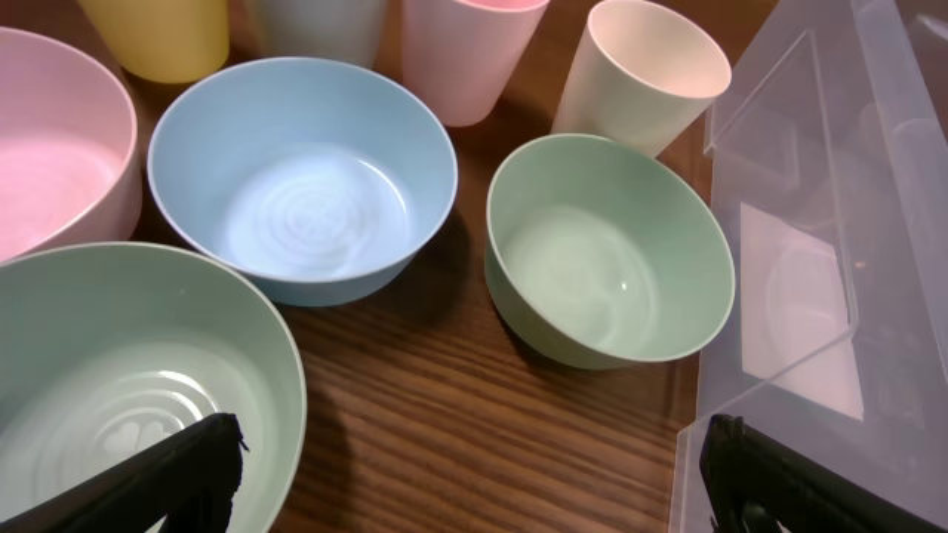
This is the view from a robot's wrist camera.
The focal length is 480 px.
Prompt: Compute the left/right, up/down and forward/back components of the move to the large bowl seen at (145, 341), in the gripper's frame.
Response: Left: 12.5 cm; down: 3.3 cm; forward: 8.0 cm

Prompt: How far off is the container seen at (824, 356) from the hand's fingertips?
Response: Approx. 11.6 cm

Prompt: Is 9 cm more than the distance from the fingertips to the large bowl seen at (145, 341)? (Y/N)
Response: N

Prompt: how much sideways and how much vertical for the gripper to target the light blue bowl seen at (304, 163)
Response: Left: 8.8 cm; up: 1.1 cm

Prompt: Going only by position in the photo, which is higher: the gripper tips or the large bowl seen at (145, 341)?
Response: The large bowl seen at (145, 341)

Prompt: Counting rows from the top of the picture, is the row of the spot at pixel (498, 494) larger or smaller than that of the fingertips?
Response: Larger

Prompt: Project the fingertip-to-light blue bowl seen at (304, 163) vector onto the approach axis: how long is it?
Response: Approx. 17.5 cm

